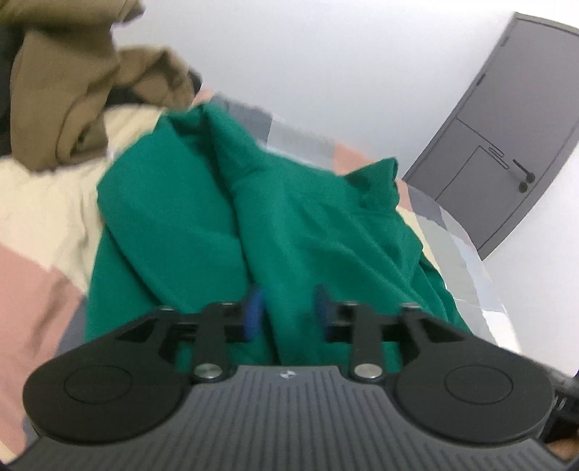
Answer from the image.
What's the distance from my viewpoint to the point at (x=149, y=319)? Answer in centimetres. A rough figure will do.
Looks like 8 cm.
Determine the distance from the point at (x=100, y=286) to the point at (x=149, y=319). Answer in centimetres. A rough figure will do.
14 cm
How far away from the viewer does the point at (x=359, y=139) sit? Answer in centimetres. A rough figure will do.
155 cm from the camera.
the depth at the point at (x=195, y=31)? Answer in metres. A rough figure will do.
Maybe 1.02 m.
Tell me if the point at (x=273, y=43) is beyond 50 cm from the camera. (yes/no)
yes
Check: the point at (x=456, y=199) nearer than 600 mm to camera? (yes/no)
no
